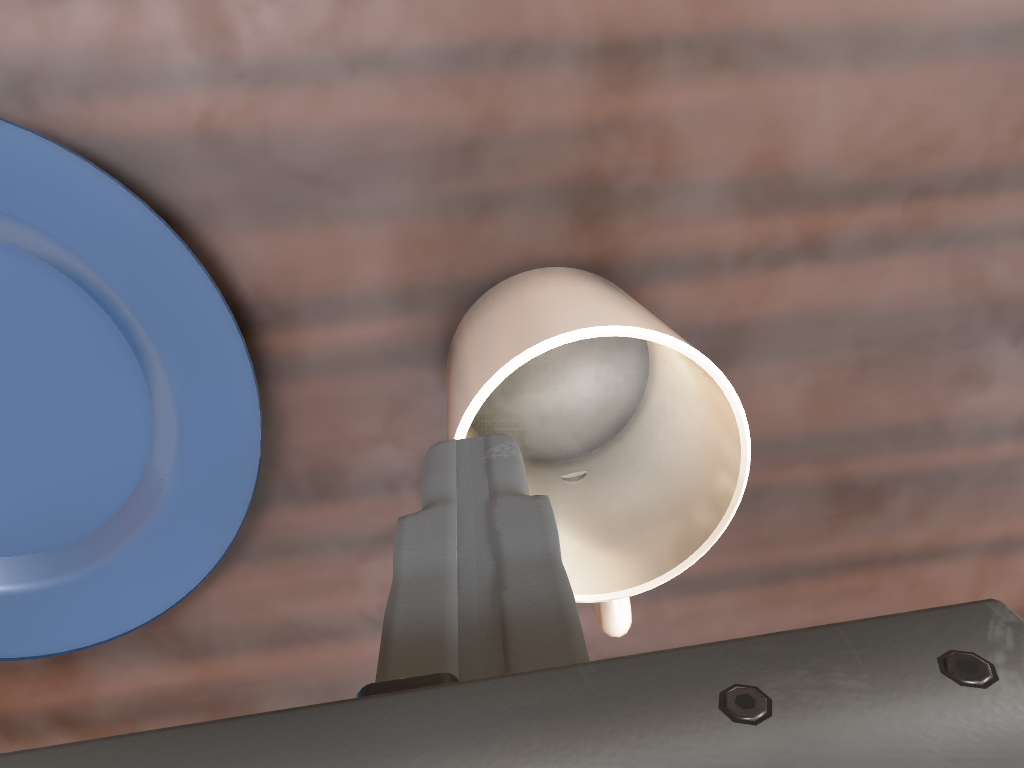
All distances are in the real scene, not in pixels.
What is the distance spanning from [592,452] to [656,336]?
118 mm

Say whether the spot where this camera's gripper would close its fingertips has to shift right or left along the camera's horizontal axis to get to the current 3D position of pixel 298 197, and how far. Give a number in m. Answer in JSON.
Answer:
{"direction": "left", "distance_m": 0.070}

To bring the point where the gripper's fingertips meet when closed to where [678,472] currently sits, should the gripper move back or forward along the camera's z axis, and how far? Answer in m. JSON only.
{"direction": "forward", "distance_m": 0.095}

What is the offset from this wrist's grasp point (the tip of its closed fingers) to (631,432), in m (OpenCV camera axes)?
(0.057, -0.001, 0.139)

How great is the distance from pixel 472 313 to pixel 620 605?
0.382 ft

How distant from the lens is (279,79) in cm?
25.4

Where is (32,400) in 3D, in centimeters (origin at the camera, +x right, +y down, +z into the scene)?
(-18.2, 0.6, 27.9)

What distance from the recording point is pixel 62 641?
305mm

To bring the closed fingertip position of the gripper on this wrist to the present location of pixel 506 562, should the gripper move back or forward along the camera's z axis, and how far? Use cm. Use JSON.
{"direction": "back", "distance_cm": 5.0}

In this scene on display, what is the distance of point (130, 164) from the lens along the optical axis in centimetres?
25.9

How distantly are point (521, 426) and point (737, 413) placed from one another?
0.365 ft

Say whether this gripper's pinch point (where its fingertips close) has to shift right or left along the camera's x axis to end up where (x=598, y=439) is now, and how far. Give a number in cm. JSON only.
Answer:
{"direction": "right", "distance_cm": 4.5}

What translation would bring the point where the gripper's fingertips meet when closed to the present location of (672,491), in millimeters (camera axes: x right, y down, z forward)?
(64, 17, 92)

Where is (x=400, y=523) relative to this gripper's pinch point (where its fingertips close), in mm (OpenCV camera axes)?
(-12, 4, -34)

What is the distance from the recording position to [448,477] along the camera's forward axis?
0.141 metres

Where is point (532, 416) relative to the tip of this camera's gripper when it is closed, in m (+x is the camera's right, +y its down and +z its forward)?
(0.016, -0.007, 0.140)

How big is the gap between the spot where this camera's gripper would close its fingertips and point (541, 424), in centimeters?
14.3

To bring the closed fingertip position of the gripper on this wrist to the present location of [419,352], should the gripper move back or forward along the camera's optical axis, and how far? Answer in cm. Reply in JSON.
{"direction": "forward", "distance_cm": 13.2}

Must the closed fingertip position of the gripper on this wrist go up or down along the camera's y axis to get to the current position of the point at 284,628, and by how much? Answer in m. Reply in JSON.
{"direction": "down", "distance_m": 0.090}

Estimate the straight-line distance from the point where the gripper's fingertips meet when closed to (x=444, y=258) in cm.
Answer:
13.9
